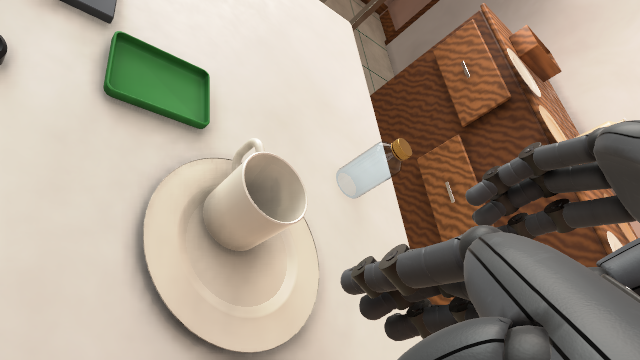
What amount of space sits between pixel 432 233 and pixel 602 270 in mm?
1740

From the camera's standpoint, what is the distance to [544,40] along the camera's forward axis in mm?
2350

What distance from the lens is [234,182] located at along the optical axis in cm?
44.2

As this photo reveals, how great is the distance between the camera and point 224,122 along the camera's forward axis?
1.940 ft

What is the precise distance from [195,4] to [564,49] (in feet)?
7.329

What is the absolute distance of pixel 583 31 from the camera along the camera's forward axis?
2.201 m

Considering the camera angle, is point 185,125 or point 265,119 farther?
point 265,119

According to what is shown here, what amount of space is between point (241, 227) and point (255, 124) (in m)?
0.231

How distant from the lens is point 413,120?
6.825 feet

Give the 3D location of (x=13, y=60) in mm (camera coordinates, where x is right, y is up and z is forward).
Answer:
(-312, 122, 423)

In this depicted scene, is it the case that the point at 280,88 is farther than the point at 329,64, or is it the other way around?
the point at 329,64

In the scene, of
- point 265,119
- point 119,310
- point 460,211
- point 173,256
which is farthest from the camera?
point 460,211

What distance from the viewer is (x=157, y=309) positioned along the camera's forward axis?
1.330 feet

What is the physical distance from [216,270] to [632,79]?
89.41 inches

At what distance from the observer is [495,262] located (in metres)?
0.094

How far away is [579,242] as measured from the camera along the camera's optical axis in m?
1.401

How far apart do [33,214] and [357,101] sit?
2.176 feet

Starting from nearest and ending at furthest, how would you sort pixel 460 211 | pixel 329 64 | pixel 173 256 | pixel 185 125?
pixel 173 256 < pixel 185 125 < pixel 329 64 < pixel 460 211

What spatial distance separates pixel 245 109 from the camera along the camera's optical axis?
63.6 centimetres

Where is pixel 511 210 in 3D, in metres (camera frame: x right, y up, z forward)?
(0.107, -0.017, 0.233)

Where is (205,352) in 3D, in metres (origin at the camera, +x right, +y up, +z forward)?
(-0.115, -0.173, 0.418)

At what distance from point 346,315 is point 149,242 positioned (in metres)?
0.290

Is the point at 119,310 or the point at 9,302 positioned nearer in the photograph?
the point at 9,302
